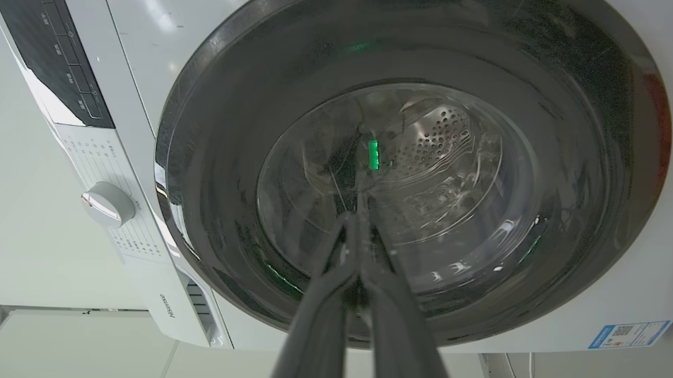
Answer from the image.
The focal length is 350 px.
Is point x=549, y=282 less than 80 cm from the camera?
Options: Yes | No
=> Yes
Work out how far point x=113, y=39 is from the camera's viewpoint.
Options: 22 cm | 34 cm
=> 34 cm
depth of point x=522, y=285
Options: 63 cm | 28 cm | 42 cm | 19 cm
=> 42 cm
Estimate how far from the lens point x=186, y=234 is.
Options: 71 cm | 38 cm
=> 38 cm
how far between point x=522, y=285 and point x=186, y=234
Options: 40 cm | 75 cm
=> 40 cm
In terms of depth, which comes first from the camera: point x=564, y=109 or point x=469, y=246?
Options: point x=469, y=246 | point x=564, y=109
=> point x=564, y=109
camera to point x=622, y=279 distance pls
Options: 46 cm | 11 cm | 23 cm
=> 46 cm
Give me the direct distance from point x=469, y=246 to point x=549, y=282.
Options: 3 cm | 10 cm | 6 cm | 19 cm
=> 10 cm
